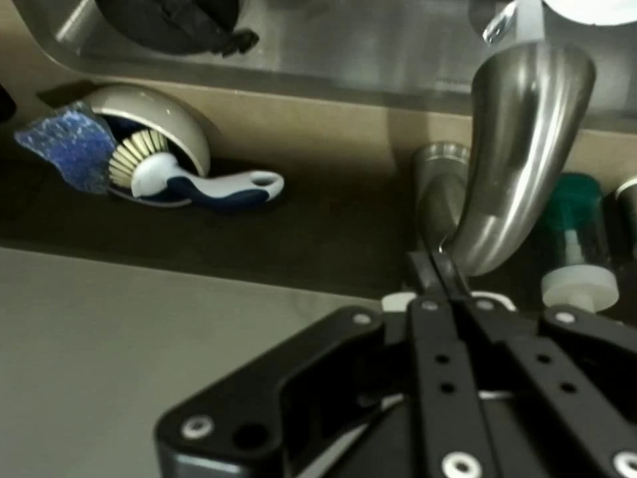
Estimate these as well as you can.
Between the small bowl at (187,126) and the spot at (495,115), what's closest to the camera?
the spot at (495,115)
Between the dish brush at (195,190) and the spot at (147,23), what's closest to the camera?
the spot at (147,23)
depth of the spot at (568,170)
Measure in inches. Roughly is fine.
17 in
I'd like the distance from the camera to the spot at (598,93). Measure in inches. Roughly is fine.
17 in
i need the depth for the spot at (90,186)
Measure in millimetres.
487 mm
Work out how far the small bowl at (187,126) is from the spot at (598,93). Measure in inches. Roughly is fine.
15 in
